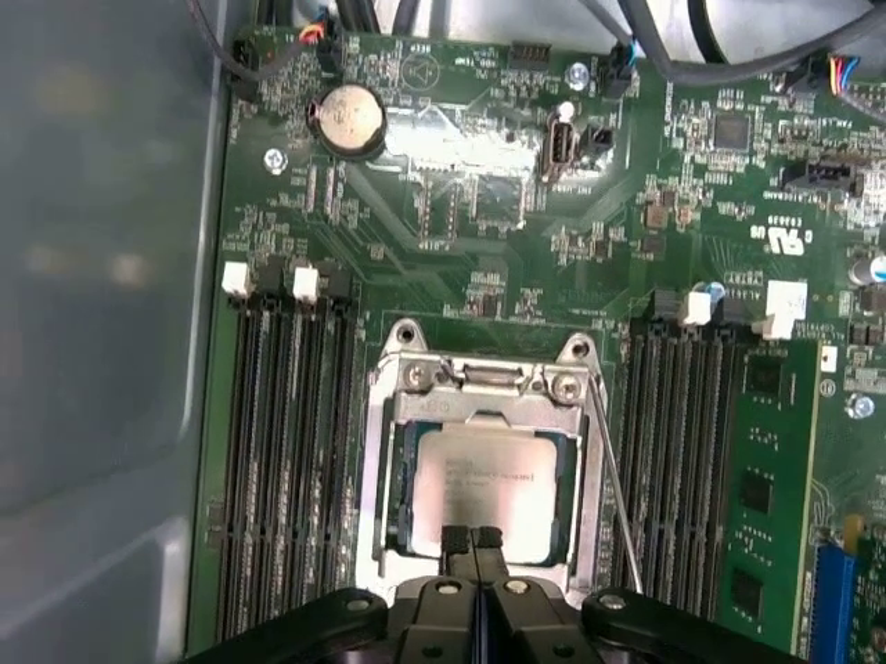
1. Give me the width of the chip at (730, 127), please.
The chip at (730, 127) measures 1.2 cm across.
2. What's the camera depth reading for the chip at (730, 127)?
From the lens, the chip at (730, 127) is about 17.7 cm away.
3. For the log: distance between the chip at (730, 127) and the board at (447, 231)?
The actual distance between the chip at (730, 127) and the board at (447, 231) is close to 9.8 cm.
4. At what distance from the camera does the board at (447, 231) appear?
In camera coordinates, the board at (447, 231) has a depth of 17.6 cm.
